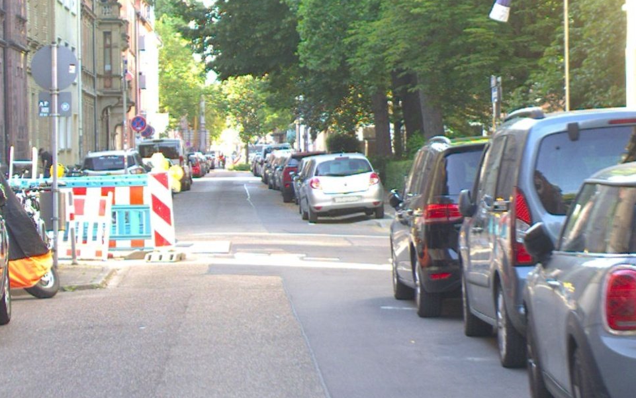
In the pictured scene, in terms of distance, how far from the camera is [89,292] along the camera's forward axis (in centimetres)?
2472

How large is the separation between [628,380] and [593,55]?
4041 cm

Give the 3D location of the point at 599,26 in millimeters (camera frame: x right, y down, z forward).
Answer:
(6251, -3790, 50473)

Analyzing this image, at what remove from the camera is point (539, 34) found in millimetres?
57625

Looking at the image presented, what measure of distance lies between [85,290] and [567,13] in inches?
1286

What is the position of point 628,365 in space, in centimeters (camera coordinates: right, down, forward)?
(139, 74, 1018)

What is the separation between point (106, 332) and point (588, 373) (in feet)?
28.4

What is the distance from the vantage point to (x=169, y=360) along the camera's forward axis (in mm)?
16292

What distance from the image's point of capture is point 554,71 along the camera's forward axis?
52683 millimetres

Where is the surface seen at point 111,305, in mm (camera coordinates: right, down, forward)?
(-2052, 1054, 22518)

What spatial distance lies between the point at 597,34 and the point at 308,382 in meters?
36.5

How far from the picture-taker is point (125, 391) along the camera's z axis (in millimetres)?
14364

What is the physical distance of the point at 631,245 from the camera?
1042 centimetres

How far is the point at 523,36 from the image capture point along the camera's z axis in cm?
5622

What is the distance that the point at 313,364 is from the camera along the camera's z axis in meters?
16.1

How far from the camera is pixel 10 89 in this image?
6151 cm
